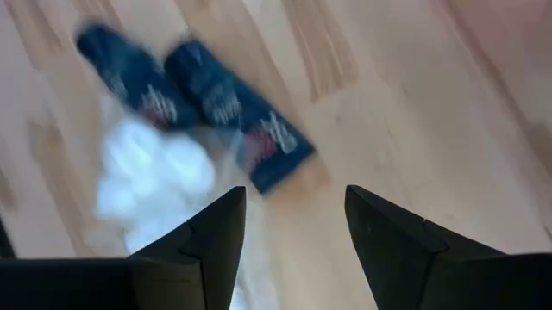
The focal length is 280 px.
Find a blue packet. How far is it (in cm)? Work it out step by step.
Location: (274, 147)
Endpoints: (176, 49), (290, 173)
Size in pixels = √((290 - 176)² + (173 - 49)²) = 168 px
Real size ≈ 10.0 cm
Depth = focal length × real size / size in pixels = 280 × 10.0 / 168 = 16.7 cm
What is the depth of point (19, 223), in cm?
24.3
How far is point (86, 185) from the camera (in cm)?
22.2
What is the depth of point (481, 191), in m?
0.15
